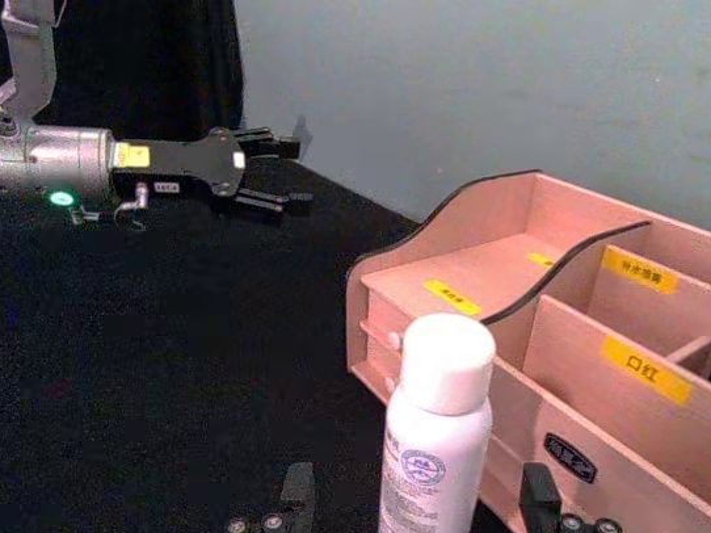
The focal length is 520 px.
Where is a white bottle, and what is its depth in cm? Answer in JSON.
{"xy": [440, 407], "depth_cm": 19.4}
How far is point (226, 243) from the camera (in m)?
0.612
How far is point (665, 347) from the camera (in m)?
0.318
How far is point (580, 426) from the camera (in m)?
0.241
